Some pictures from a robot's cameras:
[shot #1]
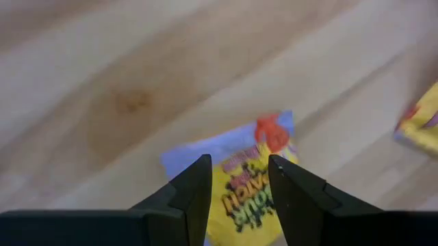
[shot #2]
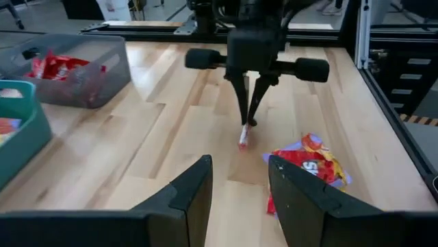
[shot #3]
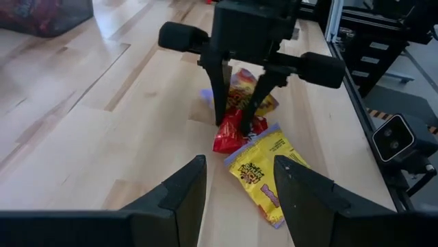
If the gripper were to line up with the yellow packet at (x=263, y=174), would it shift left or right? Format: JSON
{"result": "right"}

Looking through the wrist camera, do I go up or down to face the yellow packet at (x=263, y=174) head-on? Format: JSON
{"result": "down"}

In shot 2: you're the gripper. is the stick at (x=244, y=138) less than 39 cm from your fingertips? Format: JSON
{"result": true}

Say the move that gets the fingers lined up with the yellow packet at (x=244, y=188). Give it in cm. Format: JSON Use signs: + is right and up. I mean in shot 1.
{"right_cm": 0.4, "up_cm": -2.6}

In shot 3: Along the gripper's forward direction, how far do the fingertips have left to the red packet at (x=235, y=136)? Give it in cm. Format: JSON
{"result_cm": 12.2}

